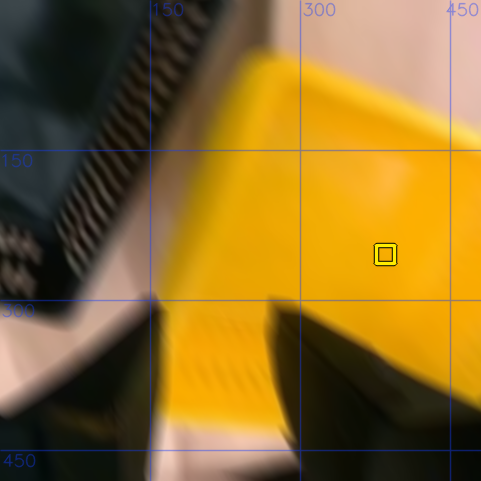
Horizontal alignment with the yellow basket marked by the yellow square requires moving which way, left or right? right
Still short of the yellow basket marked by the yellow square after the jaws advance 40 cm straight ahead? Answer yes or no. no
